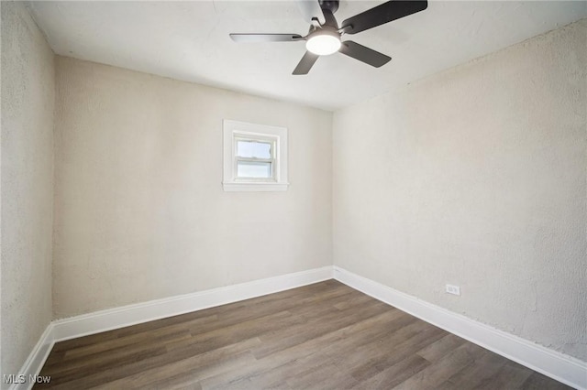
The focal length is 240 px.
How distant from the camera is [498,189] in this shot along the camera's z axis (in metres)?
2.09

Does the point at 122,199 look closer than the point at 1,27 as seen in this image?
No

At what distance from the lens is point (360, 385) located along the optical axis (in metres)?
1.69

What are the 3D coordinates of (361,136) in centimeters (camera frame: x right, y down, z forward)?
(95, -81, 335)

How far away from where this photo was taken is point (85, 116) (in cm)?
228

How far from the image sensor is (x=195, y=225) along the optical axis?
280cm

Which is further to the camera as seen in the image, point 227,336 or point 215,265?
point 215,265

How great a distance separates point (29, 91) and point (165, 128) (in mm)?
1039

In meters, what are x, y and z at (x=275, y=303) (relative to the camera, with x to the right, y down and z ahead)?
(-0.22, 1.32, 2.94)

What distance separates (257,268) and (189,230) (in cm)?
100

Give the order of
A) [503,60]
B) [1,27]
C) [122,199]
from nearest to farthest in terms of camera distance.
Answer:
[1,27] < [503,60] < [122,199]

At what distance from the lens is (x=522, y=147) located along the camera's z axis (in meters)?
1.96

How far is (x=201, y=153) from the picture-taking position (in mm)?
2816

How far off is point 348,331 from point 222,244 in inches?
66.7

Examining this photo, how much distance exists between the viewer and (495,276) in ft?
6.89

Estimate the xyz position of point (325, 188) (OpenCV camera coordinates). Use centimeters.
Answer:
(49, -11, 377)

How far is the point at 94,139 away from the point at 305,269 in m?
2.94

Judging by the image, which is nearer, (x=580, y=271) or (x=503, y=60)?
(x=580, y=271)

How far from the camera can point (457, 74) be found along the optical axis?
2350 millimetres

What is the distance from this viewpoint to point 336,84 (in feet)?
9.21

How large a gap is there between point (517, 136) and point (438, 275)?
4.73ft

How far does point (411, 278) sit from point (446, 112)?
182 cm

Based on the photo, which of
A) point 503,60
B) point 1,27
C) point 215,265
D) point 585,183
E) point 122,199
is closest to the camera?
point 1,27
